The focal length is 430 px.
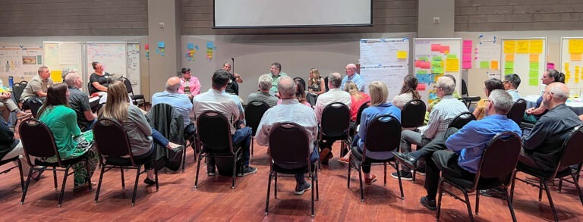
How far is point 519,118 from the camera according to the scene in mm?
5008

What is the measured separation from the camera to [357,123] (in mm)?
5117

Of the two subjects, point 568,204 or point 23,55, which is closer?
point 568,204

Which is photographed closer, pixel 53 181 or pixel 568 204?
pixel 568 204

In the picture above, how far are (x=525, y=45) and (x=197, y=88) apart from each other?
21.2ft

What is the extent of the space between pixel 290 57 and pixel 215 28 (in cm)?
185

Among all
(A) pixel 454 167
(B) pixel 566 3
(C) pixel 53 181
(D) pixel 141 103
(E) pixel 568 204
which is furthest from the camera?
(D) pixel 141 103

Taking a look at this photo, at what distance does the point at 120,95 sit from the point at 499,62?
7758 millimetres

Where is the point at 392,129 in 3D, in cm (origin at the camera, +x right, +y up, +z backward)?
(90, -17, -379)

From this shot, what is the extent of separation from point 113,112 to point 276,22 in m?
6.26

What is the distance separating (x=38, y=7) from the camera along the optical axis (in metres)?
11.0

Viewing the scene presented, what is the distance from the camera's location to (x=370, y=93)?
13.5 ft

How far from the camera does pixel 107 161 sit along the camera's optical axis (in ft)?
12.5

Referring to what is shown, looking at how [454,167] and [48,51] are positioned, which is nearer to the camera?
[454,167]

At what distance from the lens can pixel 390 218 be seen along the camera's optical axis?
3.44 metres

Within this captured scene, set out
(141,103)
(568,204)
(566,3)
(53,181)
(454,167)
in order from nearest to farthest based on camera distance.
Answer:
(454,167)
(568,204)
(53,181)
(566,3)
(141,103)

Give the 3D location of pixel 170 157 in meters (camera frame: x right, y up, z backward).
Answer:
(-1.22, -0.47, -4.28)

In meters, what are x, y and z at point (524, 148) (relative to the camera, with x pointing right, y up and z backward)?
(1.98, -0.32, -3.61)

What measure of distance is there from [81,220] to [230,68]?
6.28 metres

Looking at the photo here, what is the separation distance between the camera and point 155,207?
3.71 meters

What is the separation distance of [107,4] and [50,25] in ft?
5.60

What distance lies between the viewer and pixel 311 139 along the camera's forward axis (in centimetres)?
363

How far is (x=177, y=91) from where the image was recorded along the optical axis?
4.95 m
